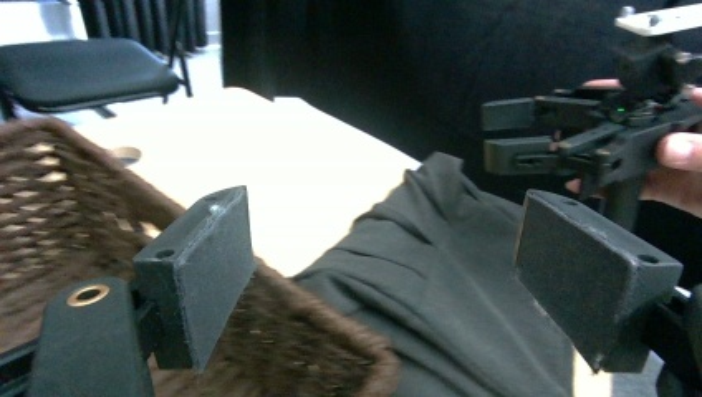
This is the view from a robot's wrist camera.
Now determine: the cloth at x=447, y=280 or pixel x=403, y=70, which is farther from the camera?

Pixel x=403, y=70.

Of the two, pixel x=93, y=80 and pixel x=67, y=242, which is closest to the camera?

Pixel x=67, y=242.

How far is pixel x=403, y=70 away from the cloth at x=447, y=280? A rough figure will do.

111 cm.

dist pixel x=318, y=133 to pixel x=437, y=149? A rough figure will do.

83 cm.

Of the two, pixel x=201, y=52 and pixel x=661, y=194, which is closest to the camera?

Pixel x=661, y=194.

